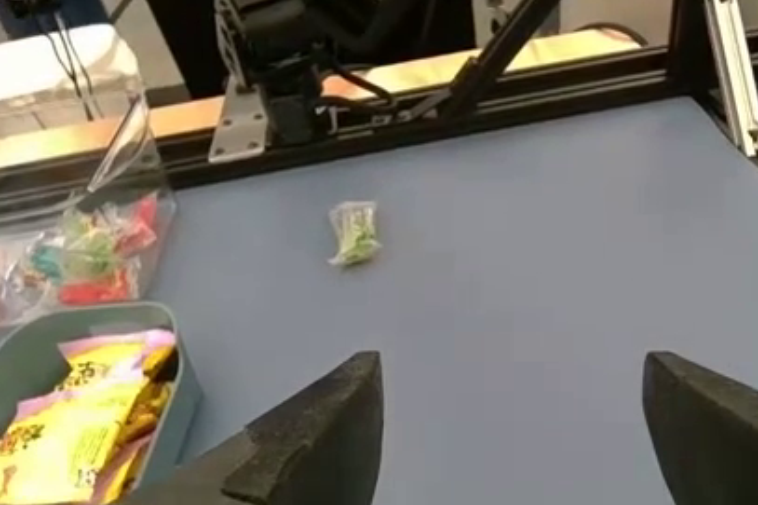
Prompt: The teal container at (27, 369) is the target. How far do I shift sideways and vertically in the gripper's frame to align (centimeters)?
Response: Move the gripper 26.1 centimeters left and 10.8 centimeters down.

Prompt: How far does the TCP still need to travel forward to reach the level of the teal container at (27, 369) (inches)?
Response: Estimated 8.3 inches.

